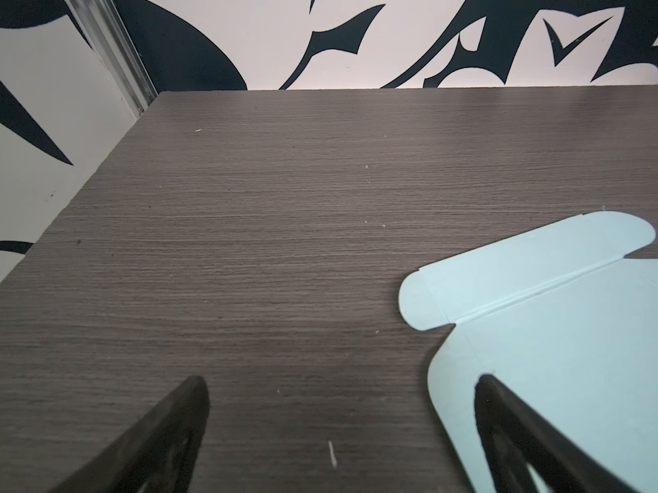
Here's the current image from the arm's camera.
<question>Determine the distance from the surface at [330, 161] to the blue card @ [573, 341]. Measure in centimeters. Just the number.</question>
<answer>22.9</answer>
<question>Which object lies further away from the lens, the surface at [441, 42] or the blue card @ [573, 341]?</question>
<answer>surface at [441, 42]</answer>
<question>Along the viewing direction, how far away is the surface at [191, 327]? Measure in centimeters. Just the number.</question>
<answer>18.3</answer>
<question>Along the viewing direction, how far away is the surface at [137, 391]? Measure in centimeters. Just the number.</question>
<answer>16.2</answer>
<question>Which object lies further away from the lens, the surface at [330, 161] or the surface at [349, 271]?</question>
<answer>surface at [330, 161]</answer>
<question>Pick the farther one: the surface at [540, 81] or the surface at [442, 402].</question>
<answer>surface at [540, 81]</answer>
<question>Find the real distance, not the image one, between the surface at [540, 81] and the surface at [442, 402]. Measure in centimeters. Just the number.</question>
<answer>45.6</answer>
